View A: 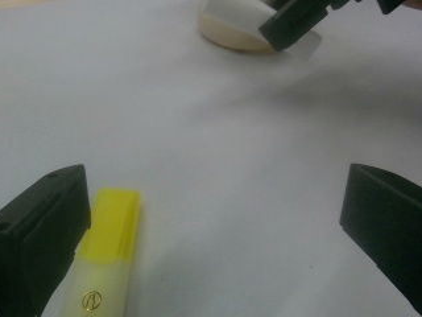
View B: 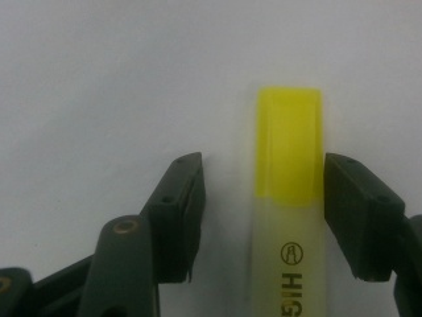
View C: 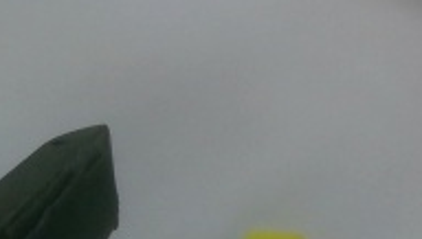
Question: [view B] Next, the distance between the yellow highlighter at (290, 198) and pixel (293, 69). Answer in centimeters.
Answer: 5.5

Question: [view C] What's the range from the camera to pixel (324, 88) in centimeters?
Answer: 24.2

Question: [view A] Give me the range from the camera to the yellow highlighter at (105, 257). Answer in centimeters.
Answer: 12.3

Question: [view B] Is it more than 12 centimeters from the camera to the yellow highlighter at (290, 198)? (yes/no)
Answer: no

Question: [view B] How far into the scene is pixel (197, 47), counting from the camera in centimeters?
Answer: 12.0

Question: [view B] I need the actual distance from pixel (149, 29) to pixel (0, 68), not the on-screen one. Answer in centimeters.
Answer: 6.3

